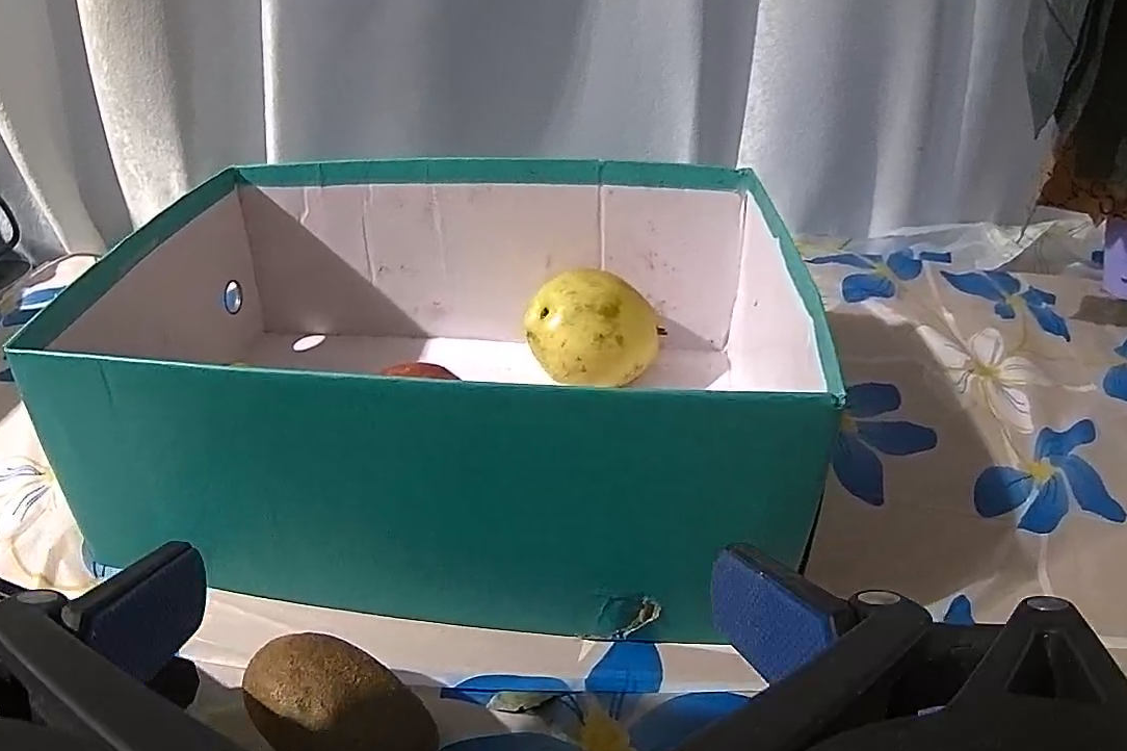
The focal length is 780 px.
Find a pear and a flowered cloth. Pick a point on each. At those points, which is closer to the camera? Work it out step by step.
Pear: at (592, 333), depth ≈ 36.4 cm
Flowered cloth: at (1037, 436), depth ≈ 32.6 cm
Depths: 32.6 < 36.4
Answer: flowered cloth
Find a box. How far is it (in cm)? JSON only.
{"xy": [211, 398], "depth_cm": 23.7}
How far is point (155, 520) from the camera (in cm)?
28.0
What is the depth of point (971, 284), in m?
0.475
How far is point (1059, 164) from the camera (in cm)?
33.3
